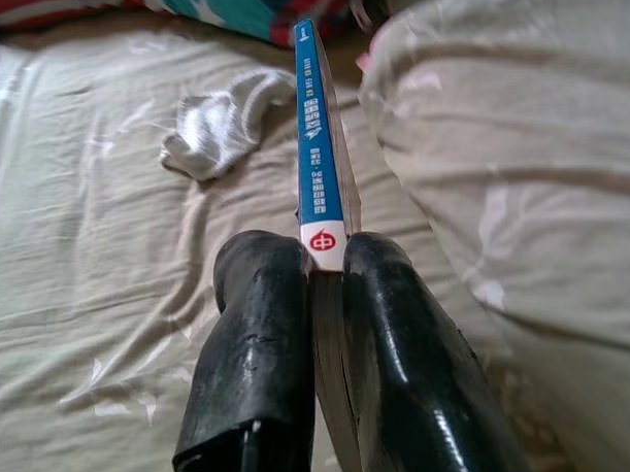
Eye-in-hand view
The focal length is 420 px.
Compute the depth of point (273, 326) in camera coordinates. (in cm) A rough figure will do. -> 6
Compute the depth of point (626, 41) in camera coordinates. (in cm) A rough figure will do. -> 34
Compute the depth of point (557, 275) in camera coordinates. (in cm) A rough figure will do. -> 27
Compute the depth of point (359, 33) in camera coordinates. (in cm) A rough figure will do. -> 58
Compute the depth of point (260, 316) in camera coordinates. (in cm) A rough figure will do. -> 6
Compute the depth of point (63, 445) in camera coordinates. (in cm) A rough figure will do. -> 35
